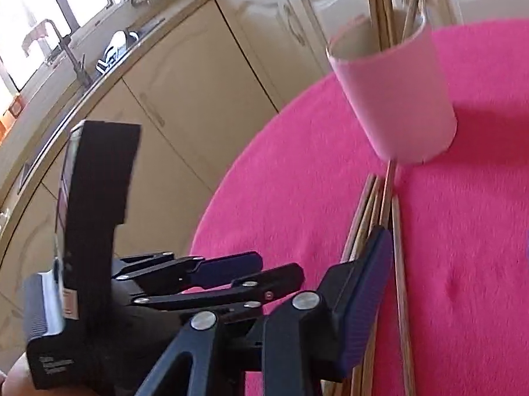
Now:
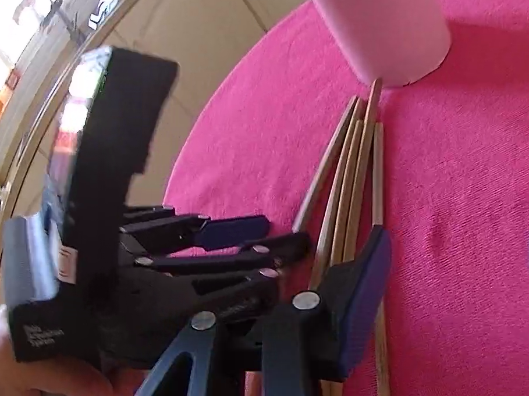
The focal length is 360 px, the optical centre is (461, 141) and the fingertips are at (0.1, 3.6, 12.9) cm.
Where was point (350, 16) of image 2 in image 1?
[373, 105]
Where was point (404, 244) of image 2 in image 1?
[424, 294]
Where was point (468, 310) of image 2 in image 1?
[480, 343]
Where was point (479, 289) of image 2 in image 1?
[489, 326]
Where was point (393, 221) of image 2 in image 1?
[414, 278]
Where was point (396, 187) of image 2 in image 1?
[415, 250]
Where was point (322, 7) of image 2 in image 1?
[350, 97]
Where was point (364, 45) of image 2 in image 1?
[384, 129]
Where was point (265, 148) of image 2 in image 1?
[294, 213]
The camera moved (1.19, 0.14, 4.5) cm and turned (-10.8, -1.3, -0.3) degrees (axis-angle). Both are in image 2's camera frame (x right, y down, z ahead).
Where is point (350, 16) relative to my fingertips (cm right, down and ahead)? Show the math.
In image 1: (373, 105)
Lens distortion: too large to triangulate
Depth by eye ≈ 19.7 cm
Right of the camera ≈ -6.6 cm
Down from the camera ≈ -7.4 cm
From the fingertips = (right, down, depth) - fingertips = (-6.6, -7.4, 19.7) - (0.1, 3.6, 12.9) = (-6.7, -11.0, 6.8) cm
Between the fingers? no
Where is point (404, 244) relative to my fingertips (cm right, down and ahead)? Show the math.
In image 1: (424, 294)
Lens distortion: noticeable, but triangulation still works here
Without the rotation = (424, 294) rotated by (10.8, 1.3, 0.3) degrees = (434, 219)
Disparity in x = 434 - 404 = 30 px
Pixels from centre = 434 - 461 = -27 px
Depth = (focal length × move right - pixels from centre × move ahead) / disparity = (360 × 1.19 - (-27) × 4.5) / 30 = (428.4 - (-121.5)) / 30 = 549.9 / 30 = 18.3 cm
Right of the camera ≈ -3.1 cm
Down from the camera ≈ 5.5 cm
From the fingertips = (right, down, depth) - fingertips = (-3.1, 5.5, 18.3) - (0.1, 3.6, 12.9) = (-3.2, 1.9, 5.4) cm
Between the fingers? no
